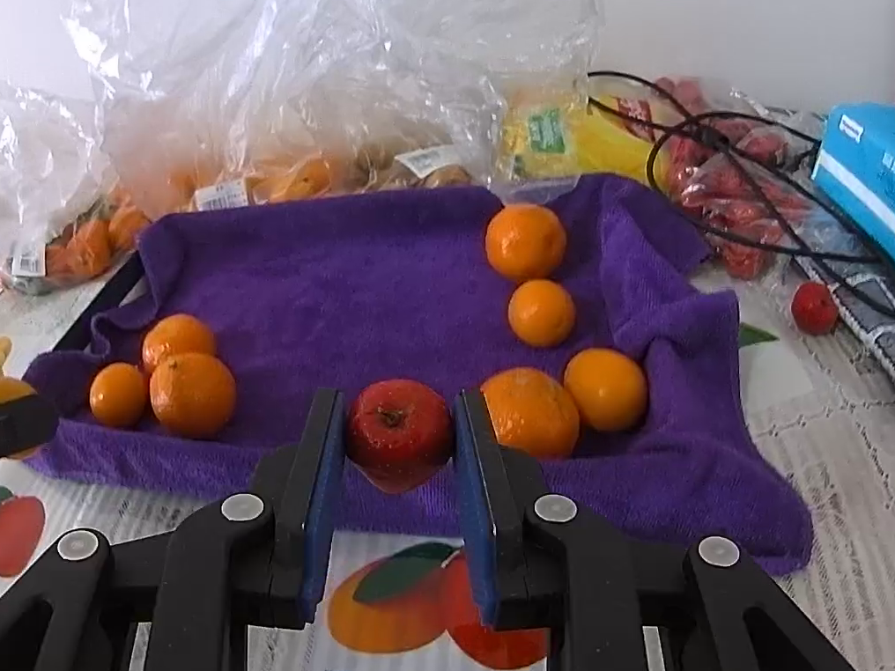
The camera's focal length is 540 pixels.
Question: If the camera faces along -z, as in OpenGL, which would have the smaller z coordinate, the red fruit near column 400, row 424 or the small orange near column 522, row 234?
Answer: the small orange

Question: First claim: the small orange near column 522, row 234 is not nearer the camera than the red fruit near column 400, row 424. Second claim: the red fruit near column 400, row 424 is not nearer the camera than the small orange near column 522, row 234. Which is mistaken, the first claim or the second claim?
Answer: the second claim

